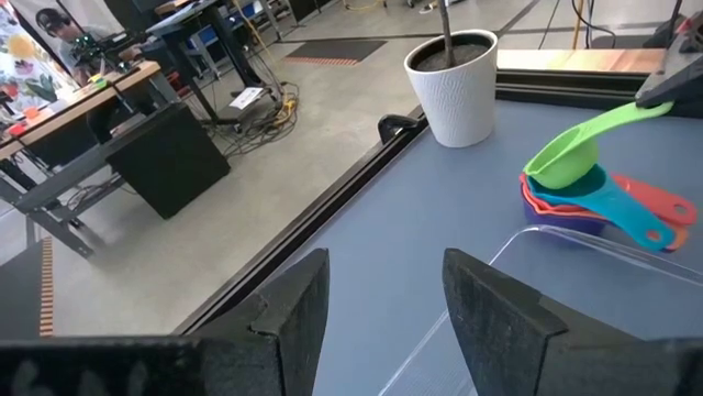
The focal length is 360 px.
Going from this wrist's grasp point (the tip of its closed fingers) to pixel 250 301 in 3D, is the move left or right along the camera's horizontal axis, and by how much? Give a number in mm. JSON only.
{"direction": "left", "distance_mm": 31}

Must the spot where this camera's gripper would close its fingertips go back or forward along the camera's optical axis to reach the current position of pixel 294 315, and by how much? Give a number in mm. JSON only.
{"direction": "back", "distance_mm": 41}

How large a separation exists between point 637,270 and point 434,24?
370.4cm

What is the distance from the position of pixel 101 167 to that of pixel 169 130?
2.087 ft

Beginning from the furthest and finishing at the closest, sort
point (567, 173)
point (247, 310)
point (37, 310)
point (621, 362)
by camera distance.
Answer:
1. point (37, 310)
2. point (567, 173)
3. point (247, 310)
4. point (621, 362)

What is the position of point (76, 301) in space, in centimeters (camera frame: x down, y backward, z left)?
(64.1, -225.5, 178.3)

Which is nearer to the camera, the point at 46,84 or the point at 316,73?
the point at 46,84

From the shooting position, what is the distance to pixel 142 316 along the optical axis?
1929 millimetres

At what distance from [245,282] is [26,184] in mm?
3173

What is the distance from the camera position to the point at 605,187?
12.71 inches

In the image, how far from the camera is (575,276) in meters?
0.349

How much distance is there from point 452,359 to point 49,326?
2.736m

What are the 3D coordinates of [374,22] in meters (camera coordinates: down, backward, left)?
(-2.137, -4.234, -0.230)

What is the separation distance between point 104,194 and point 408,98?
2446mm

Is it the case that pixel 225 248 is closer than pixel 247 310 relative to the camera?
No

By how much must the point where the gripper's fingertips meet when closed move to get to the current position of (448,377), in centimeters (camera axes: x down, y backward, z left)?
(14.1, -21.3, -7.5)

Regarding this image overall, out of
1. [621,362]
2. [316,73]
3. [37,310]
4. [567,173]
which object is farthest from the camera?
[316,73]

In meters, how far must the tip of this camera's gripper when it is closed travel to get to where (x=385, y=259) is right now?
0.346

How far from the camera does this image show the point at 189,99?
3.638 meters

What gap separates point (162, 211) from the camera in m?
2.537

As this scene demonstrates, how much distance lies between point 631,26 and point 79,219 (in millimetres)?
4475

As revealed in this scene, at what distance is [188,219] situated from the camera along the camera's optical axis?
8.192 feet

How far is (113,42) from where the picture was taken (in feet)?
8.465

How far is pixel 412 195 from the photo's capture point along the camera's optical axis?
0.519 metres

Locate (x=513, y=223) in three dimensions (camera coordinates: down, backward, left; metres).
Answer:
(0.026, -0.421, -0.188)

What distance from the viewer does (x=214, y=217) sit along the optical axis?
7.823ft

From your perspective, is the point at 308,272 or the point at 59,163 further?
the point at 59,163
